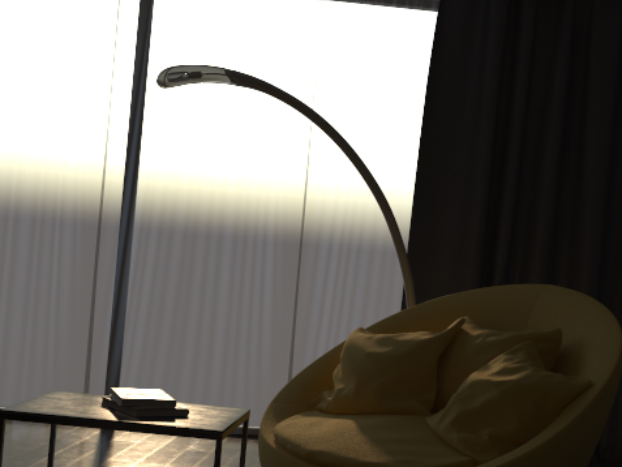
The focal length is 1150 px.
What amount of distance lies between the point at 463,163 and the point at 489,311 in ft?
4.68

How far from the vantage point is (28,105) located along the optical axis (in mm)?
6312

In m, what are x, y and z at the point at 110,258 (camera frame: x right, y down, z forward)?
(-1.09, 0.14, 6.37)

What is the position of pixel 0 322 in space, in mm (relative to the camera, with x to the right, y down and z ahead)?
(-1675, 486, 6355)

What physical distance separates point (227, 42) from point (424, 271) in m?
1.68

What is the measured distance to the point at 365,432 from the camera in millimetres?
4079

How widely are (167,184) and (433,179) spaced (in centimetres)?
148

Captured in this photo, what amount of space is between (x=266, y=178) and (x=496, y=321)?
200 centimetres

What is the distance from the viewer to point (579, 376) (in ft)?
13.3

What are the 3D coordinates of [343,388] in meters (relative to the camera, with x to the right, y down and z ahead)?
(0.13, 0.61, 4.52)

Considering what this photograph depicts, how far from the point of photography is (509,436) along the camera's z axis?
3806mm

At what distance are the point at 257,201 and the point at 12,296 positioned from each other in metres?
1.41

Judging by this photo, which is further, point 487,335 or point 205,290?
point 205,290

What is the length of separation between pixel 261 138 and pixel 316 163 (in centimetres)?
33

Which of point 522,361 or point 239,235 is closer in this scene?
point 522,361

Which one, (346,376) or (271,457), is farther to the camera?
(346,376)

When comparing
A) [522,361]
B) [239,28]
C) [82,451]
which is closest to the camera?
[522,361]

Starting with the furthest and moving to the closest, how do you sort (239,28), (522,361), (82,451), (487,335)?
(239,28)
(82,451)
(487,335)
(522,361)

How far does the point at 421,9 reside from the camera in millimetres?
6363

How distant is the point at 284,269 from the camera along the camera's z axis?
6.33 metres

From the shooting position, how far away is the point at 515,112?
19.5 ft

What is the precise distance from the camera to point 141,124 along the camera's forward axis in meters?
6.29

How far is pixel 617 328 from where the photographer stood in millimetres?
4080
